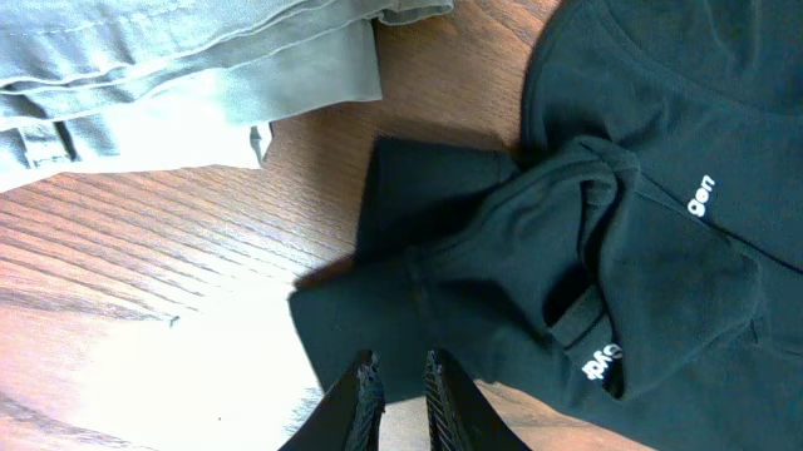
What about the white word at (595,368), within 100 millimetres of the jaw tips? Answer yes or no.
no
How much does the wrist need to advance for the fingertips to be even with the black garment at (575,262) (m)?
0.131 metres
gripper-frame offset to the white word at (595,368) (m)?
right by 0.111 metres, then down by 0.106 metres, then forward by 0.104 metres
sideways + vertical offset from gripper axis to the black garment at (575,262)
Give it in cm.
right by 9.9 centimetres, then down by 5.0 centimetres
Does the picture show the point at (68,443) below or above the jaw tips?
below
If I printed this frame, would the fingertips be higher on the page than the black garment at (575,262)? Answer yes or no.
no
